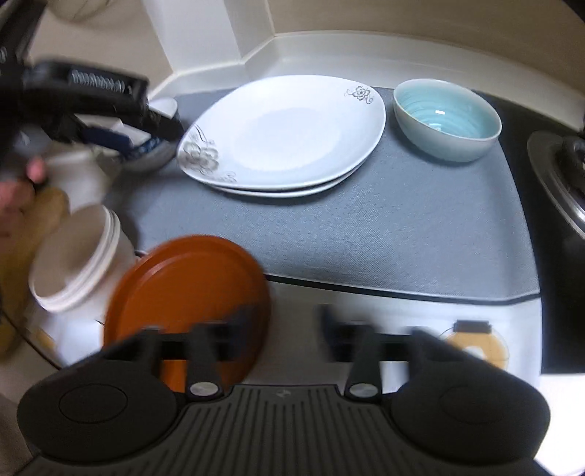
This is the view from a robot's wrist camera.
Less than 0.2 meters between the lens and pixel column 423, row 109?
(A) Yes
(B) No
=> B
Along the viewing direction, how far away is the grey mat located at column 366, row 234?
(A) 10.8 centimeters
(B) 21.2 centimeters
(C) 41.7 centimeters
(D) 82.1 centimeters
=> B
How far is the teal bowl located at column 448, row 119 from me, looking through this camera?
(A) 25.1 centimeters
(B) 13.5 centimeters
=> A
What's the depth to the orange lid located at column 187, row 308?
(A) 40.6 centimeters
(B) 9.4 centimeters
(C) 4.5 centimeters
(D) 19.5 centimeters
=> D
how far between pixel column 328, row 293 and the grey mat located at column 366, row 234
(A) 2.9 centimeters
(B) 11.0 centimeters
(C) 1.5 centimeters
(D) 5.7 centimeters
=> D
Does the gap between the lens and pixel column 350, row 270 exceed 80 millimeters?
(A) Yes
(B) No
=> A
